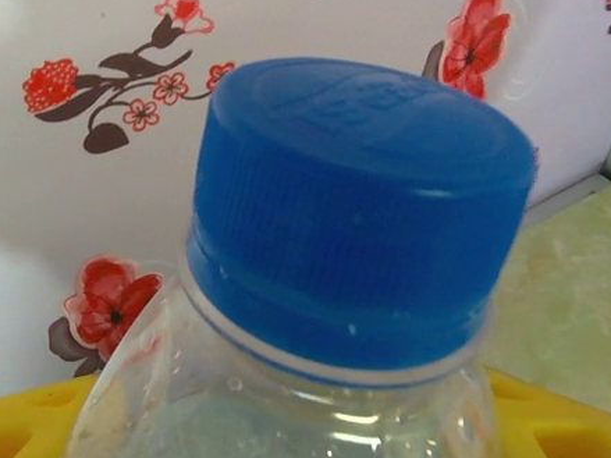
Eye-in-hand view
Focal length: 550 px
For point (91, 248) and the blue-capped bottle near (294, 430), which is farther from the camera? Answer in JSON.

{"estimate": "point (91, 248)"}

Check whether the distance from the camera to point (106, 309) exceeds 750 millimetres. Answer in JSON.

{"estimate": false}

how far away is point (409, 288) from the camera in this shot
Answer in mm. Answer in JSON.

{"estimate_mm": 72}

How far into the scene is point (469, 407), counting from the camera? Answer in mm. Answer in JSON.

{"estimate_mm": 79}

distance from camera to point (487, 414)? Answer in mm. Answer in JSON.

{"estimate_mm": 77}

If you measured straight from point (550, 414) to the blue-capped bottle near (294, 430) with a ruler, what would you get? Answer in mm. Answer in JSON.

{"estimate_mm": 35}

